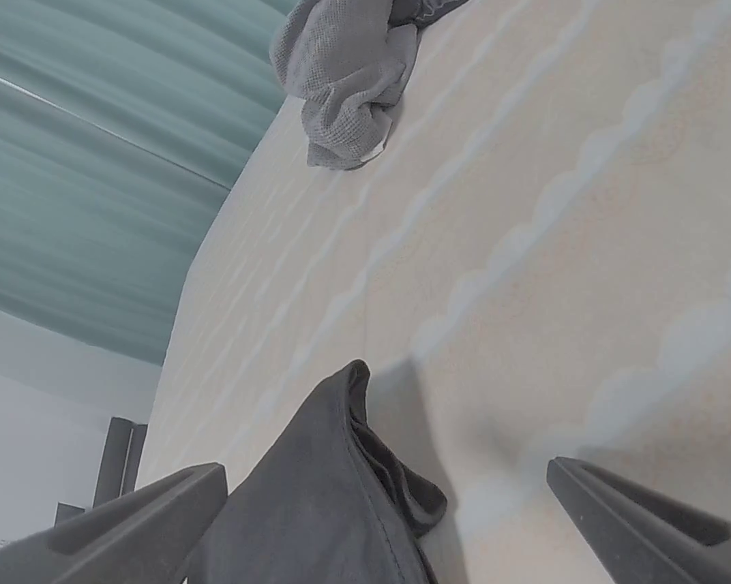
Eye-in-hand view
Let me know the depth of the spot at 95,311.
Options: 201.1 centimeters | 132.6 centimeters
201.1 centimeters
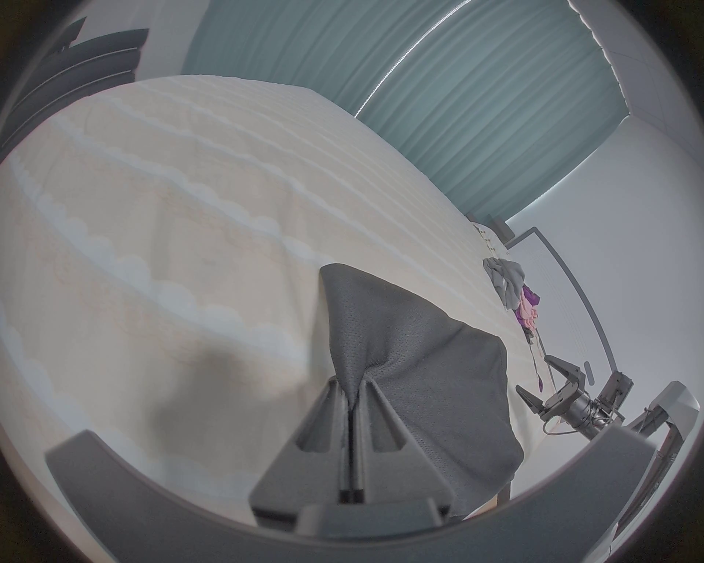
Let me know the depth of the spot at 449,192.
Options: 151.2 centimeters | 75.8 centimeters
151.2 centimeters
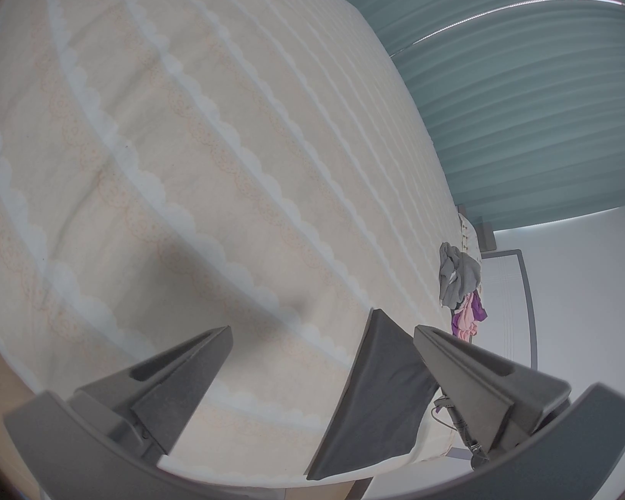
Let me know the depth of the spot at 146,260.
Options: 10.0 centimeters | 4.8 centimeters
10.0 centimeters
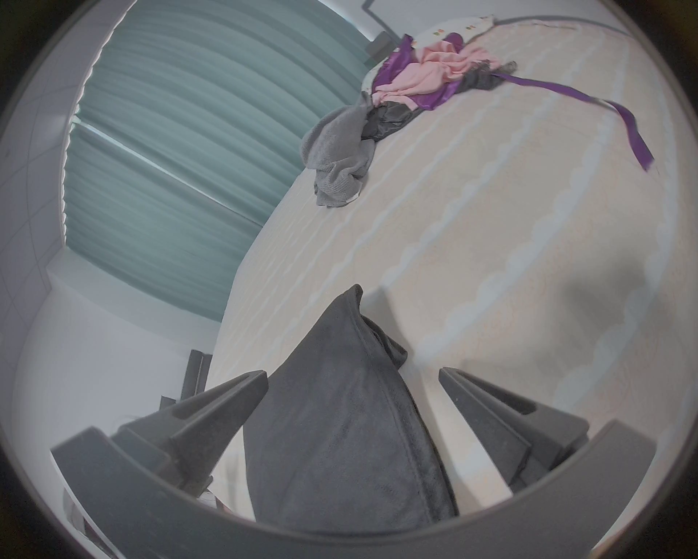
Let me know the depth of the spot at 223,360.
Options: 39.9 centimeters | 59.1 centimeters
59.1 centimeters
